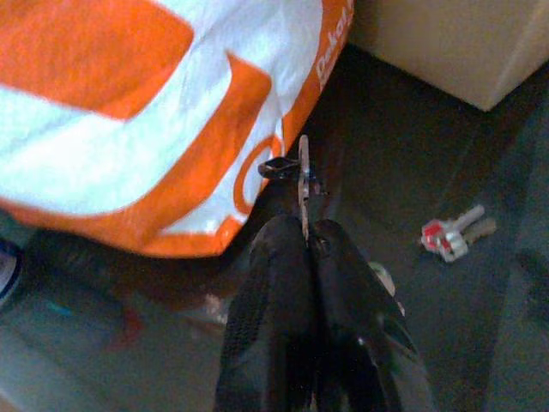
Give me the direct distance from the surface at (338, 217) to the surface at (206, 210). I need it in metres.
0.101 metres
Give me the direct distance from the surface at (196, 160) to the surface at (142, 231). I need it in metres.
0.049 metres
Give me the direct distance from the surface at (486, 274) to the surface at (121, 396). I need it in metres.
0.247 metres
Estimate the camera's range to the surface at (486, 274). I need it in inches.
8.7 inches
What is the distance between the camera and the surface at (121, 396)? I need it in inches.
8.9 inches
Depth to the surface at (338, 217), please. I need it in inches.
10.1 inches
